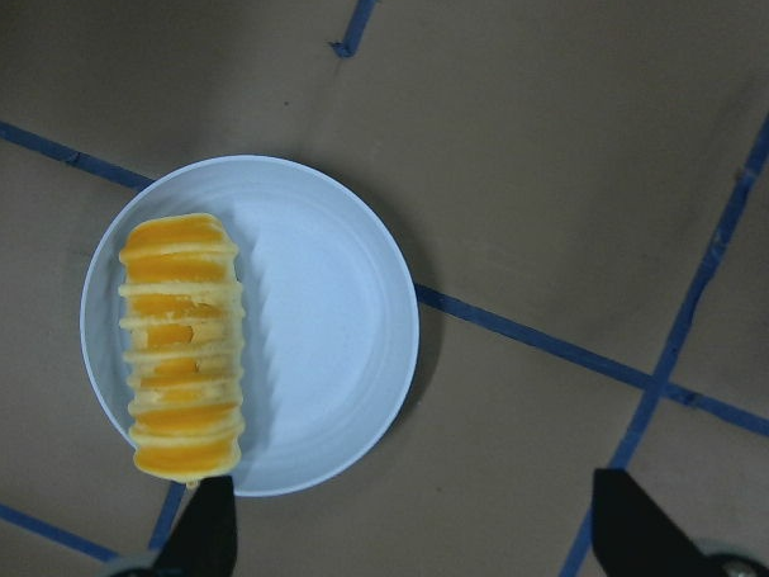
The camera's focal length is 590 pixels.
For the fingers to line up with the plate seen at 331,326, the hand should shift 0.03 m left.
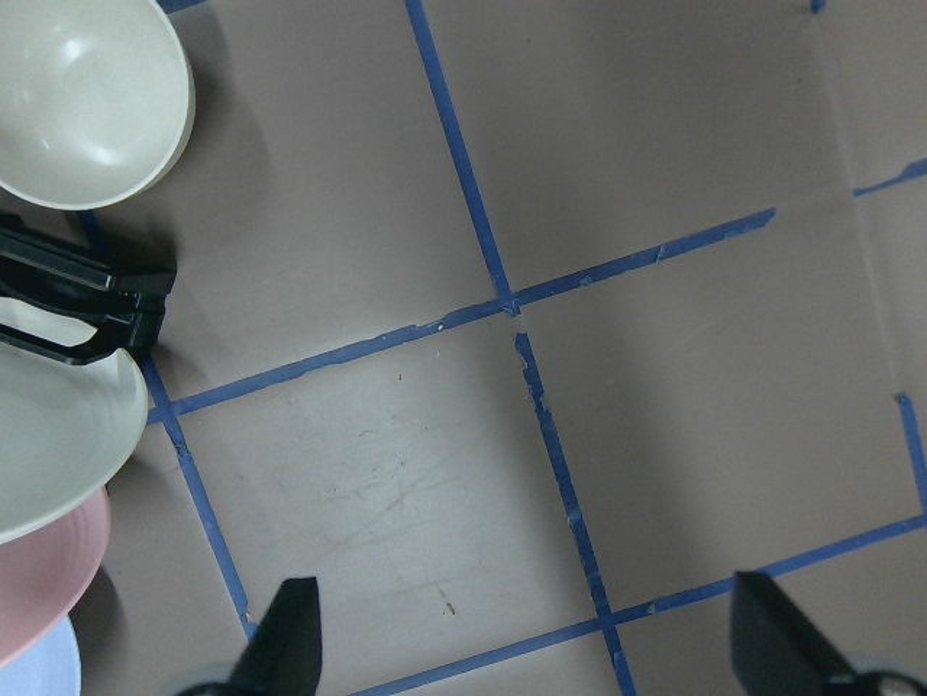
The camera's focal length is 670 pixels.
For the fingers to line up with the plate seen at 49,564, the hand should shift 0.26 m left.
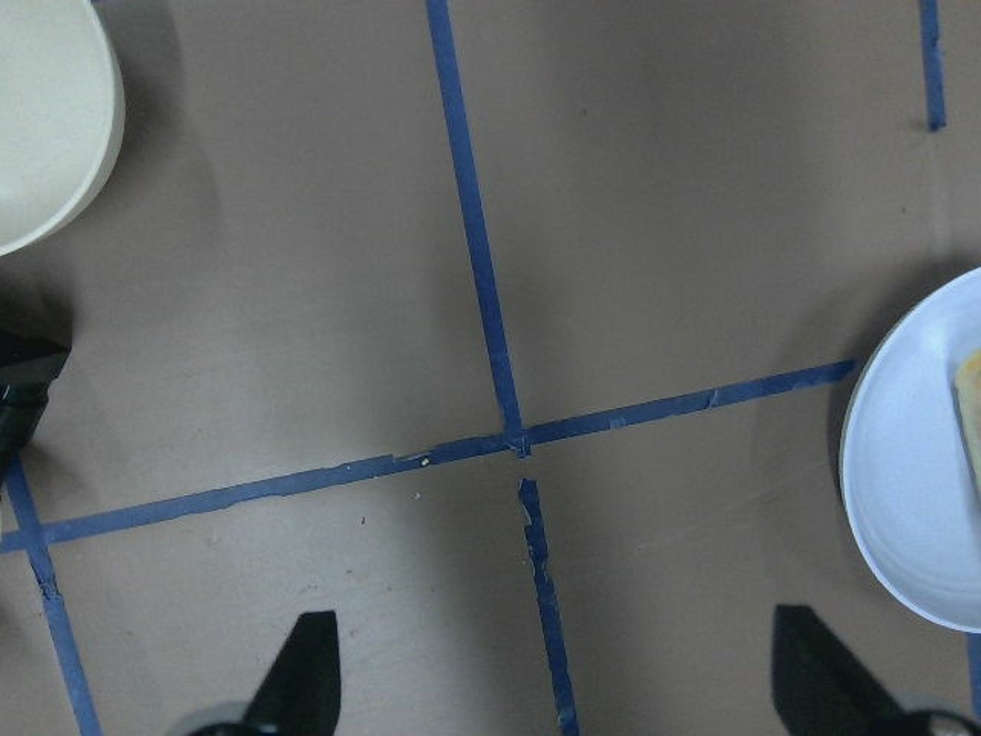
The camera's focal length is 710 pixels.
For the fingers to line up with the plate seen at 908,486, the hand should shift 0.21 m right.
